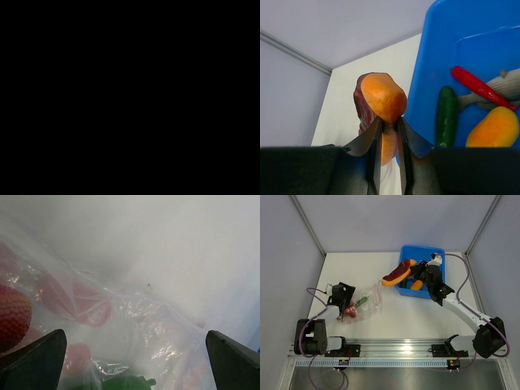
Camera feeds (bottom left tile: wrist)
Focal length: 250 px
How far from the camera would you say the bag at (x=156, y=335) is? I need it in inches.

9.8 inches.

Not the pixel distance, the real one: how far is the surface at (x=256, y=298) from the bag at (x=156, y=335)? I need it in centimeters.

23.6 centimeters.

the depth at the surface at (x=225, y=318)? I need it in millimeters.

340 millimeters.

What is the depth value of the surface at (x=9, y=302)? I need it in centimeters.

12.4 centimeters.

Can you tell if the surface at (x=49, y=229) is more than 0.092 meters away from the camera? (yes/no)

Yes.

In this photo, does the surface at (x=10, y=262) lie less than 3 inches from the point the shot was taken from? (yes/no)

No.

